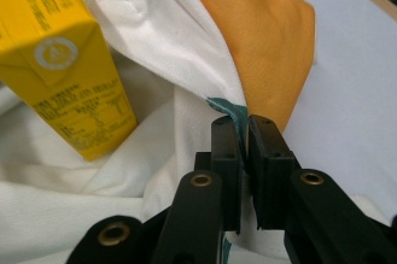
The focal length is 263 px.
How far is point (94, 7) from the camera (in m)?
0.10
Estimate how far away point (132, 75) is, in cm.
20.4
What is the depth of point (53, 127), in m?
0.13
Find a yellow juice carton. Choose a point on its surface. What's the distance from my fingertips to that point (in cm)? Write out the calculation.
Where the fingertips would meet: pixel (239, 134), depth ≈ 11.2 cm
Yellow juice carton: pixel (41, 65), depth ≈ 9.7 cm
Forward = object depth - fingertip depth = 9.7 - 11.2 = -1.5 cm
Right of the fingertips ≈ -7.5 cm
Down from the fingertips ≈ -2.7 cm
Distance = sqrt(forward^2 + right^2 + down^2) = sqrt((-1.5)^2 + (-7.5)^2 + (-2.7)^2) = 8.1 cm
